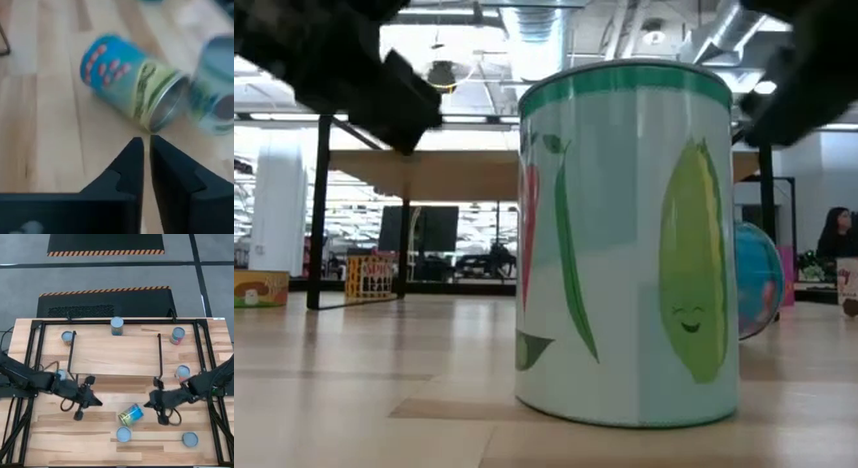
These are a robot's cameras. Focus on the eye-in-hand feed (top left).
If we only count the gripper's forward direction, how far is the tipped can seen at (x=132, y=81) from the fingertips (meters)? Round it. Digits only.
0.12
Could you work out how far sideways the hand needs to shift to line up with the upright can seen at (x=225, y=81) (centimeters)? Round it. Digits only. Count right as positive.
8
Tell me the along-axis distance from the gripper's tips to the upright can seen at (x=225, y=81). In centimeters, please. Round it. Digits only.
10
